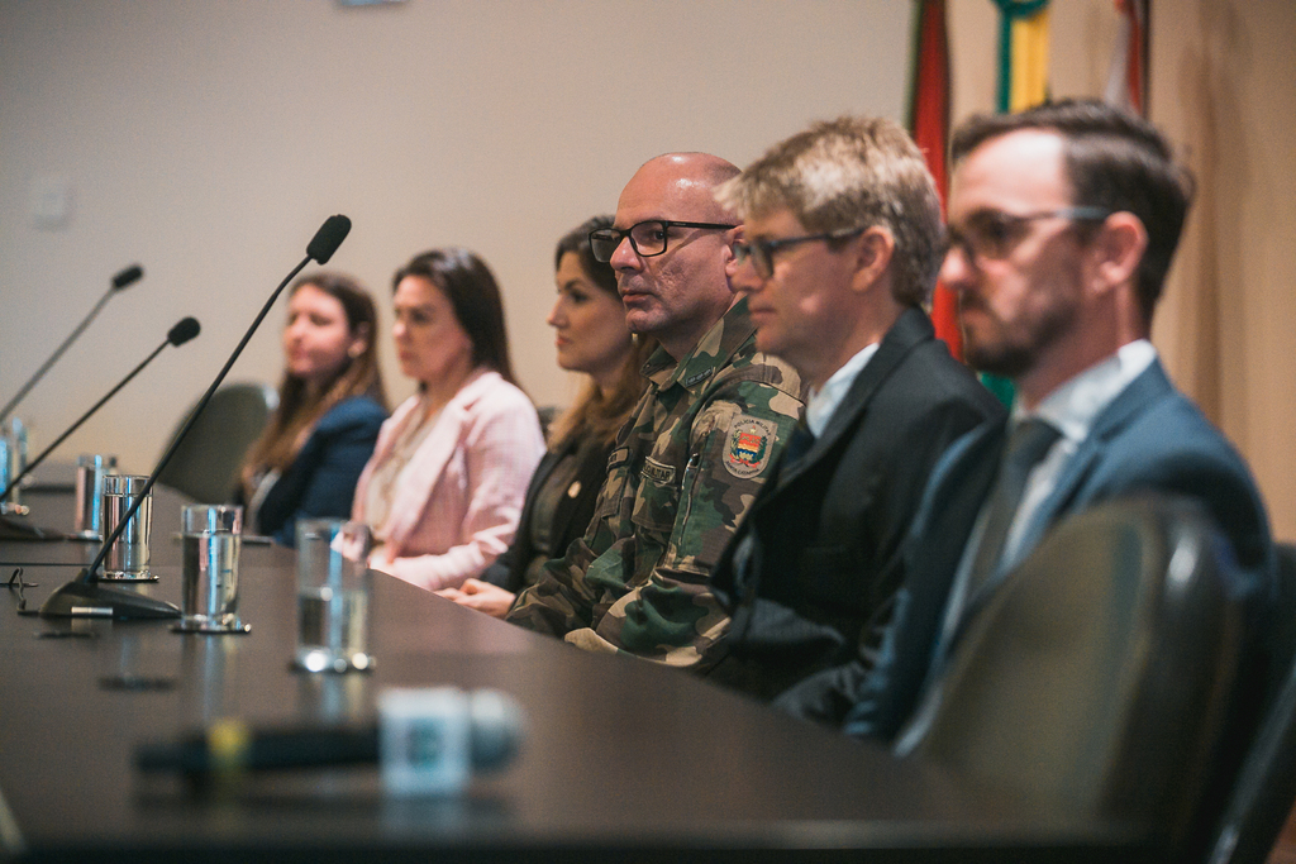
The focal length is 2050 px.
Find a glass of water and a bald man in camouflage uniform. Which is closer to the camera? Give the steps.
Glass of water: pixel (333, 596), depth ≈ 177.7 cm
Bald man in camouflage uniform: pixel (671, 433), depth ≈ 253.0 cm
Comparison: 177.7 < 253.0
Answer: glass of water
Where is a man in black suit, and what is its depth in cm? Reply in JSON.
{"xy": [1072, 381], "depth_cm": 173.0}
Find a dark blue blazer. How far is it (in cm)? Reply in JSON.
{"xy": [1089, 478], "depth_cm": 164.5}
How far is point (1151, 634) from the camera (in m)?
1.41
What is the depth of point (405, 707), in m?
1.37
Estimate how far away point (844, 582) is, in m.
2.00
